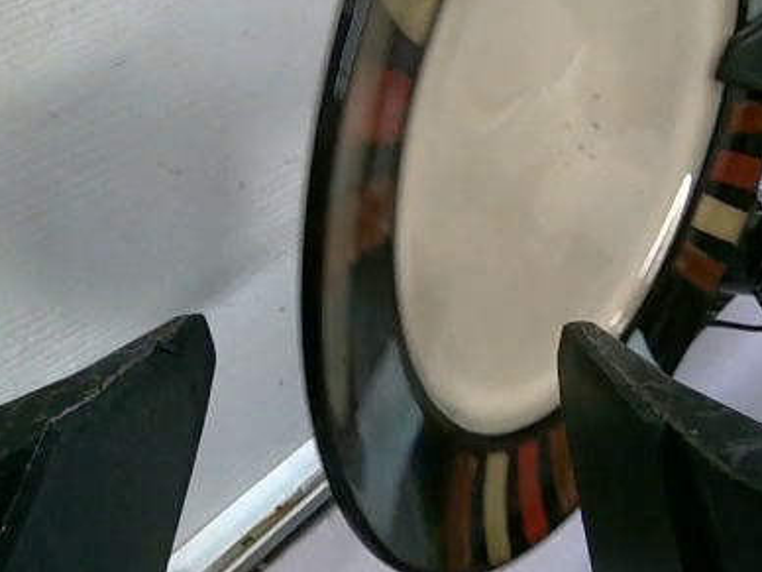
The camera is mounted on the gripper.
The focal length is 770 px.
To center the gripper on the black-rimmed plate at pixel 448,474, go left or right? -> Right.
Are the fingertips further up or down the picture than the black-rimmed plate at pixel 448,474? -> Up.
